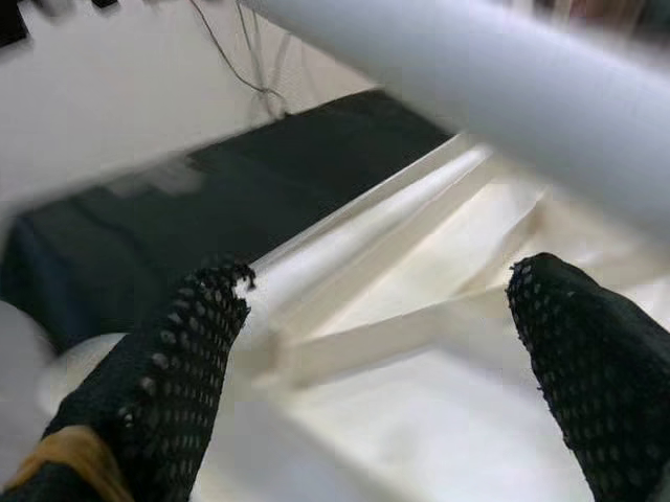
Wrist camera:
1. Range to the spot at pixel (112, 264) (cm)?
About 36.0 cm
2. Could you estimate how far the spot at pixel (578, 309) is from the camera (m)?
About 0.074 m
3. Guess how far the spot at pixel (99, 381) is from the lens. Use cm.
About 6.1 cm
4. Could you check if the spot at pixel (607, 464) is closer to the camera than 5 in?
Yes
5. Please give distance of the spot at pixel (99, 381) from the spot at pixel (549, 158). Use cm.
About 10.3 cm
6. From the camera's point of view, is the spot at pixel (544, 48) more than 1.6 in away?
Yes
